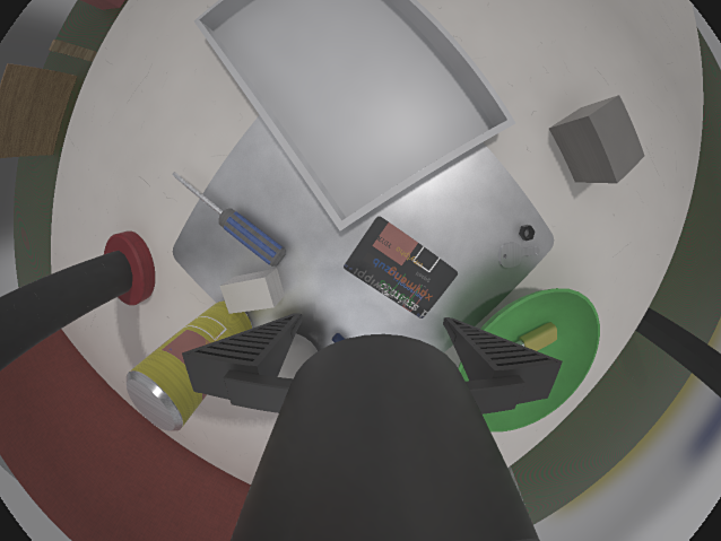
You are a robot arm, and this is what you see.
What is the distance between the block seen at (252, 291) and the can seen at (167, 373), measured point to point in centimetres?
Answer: ~9.7 cm.
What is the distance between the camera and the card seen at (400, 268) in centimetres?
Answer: ~22.1 cm.
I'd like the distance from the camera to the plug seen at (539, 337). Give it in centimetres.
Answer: ~21.1 cm.
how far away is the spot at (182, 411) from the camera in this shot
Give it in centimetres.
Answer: ~12.7 cm.
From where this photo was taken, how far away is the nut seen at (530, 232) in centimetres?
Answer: ~20.2 cm.
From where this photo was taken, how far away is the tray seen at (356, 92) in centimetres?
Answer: ~18.1 cm.
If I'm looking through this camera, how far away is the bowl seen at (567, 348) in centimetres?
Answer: ~21.6 cm.
